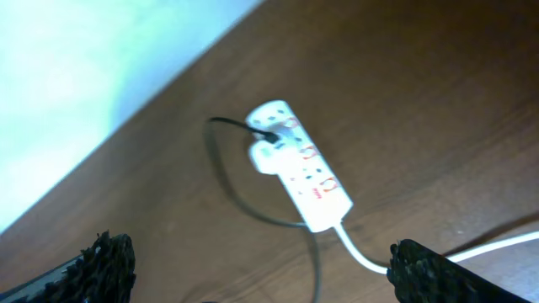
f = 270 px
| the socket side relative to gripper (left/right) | right |
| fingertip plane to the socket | 27.7 cm |
